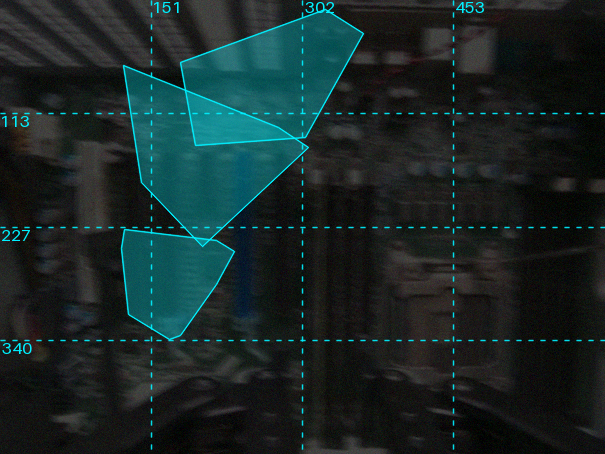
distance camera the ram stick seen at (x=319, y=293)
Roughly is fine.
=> Around 21 cm.
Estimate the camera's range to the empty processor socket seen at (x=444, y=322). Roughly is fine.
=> Around 22 cm.
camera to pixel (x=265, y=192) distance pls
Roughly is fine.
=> Around 21 cm.
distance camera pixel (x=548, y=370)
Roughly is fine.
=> Around 22 cm.
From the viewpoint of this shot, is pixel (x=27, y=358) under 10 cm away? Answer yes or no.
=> No.
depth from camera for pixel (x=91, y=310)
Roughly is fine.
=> Around 20 cm.
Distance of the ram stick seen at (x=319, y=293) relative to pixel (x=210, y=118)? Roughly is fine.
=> Around 12 cm.
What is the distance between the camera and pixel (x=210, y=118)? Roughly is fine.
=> Around 21 cm.
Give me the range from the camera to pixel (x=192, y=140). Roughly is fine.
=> Around 21 cm.
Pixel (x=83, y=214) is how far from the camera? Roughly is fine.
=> Around 19 cm.
